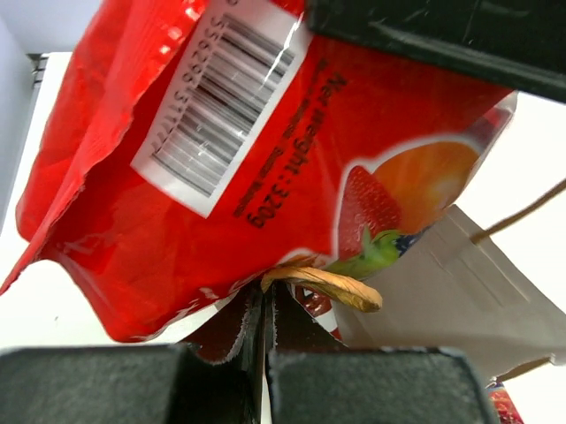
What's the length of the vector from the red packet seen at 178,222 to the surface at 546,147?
Roughly 675 millimetres in a straight line.

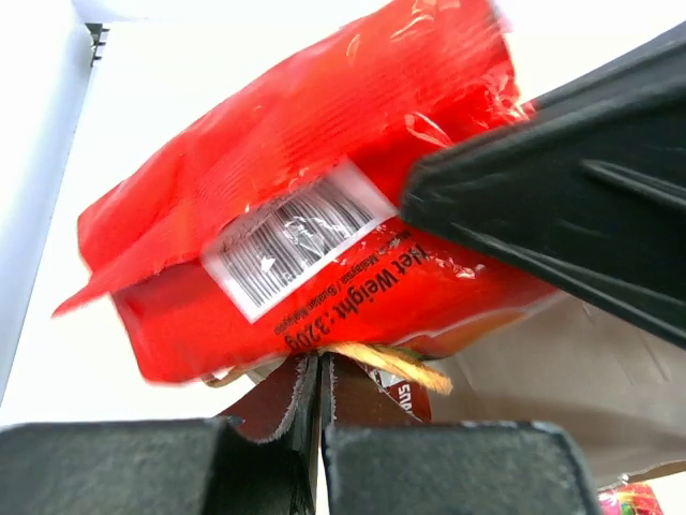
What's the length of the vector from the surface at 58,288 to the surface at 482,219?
Roughly 463 millimetres in a straight line.

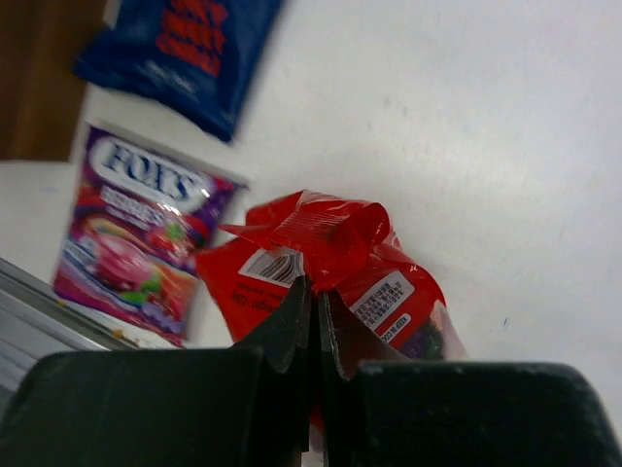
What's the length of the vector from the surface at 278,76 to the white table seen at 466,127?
Roughly 142 millimetres in a straight line.

